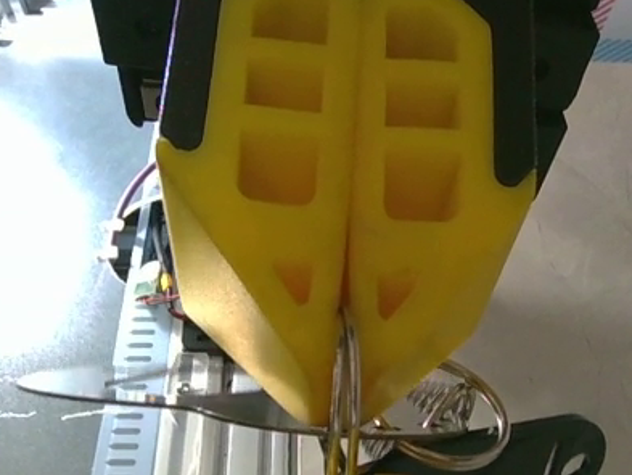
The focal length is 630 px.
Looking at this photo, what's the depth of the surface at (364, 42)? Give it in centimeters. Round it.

Looks like 9 cm.

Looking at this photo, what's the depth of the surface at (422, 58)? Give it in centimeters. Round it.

Looks like 10 cm.

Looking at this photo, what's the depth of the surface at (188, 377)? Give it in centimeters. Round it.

Looks like 46 cm.

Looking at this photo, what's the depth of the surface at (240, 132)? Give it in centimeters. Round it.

Looks like 8 cm.

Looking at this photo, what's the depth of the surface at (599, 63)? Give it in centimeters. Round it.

Looks like 69 cm.

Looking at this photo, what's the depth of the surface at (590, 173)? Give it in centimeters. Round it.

Looks like 59 cm.

